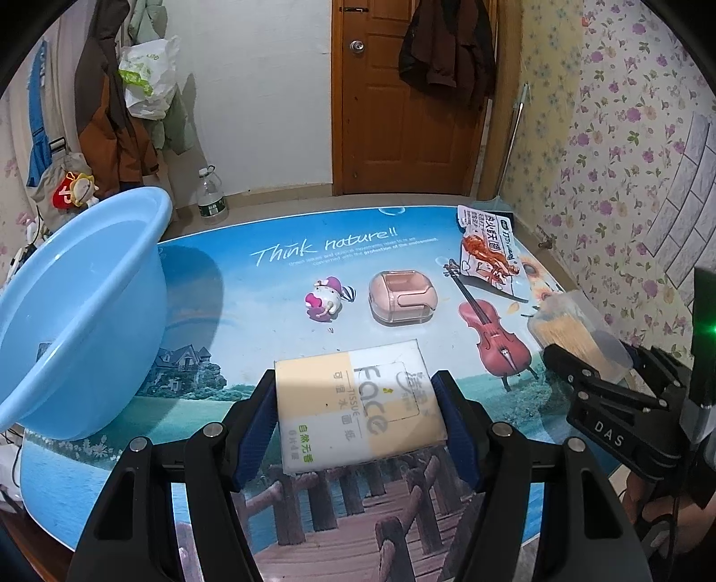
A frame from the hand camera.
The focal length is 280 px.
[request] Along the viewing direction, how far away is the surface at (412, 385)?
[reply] About 4.0 in.
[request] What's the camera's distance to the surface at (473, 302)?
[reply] About 8.4 in.
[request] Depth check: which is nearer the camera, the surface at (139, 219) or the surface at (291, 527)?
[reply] The surface at (291, 527).
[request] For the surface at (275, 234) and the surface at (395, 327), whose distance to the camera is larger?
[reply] The surface at (275, 234).
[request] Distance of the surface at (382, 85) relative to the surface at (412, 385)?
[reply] About 58.5 in.
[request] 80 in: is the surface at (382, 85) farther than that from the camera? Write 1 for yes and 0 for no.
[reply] 0
